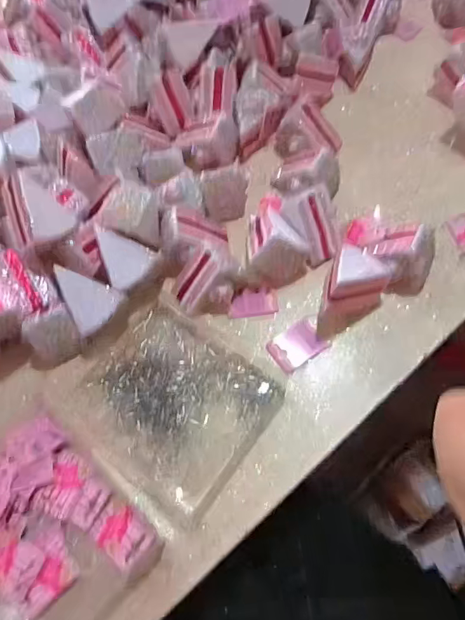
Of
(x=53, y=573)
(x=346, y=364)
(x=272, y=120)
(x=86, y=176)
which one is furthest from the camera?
(x=272, y=120)

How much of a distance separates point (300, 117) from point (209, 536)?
20.76 inches

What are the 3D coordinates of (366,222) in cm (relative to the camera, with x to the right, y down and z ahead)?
(16.9, -11.1, 56.5)

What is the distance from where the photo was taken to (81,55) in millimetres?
735

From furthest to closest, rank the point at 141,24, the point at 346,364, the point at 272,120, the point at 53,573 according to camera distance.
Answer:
the point at 141,24 → the point at 272,120 → the point at 346,364 → the point at 53,573

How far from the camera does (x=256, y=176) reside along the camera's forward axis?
65.4 centimetres

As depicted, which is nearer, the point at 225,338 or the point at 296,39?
the point at 225,338

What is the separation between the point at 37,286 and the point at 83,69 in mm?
374

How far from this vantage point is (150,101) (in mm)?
660

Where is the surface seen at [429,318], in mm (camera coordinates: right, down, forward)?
(231, 10, 523)

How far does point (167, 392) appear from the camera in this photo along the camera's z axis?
0.50 meters

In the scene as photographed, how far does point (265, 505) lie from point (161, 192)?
0.39 m

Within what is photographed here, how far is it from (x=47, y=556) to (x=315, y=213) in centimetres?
46.8

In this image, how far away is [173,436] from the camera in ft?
1.58

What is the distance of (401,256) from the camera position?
1.647 ft

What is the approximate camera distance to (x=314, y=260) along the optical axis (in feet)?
1.84

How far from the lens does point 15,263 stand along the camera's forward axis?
1.722ft

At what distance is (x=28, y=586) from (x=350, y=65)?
777mm

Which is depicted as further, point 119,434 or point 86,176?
point 86,176

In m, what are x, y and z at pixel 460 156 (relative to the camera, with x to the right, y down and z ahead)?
(0.314, -0.211, 0.615)

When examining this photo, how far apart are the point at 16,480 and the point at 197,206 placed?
14.51 inches

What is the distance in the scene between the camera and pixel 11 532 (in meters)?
0.44

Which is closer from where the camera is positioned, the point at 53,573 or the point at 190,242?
the point at 53,573
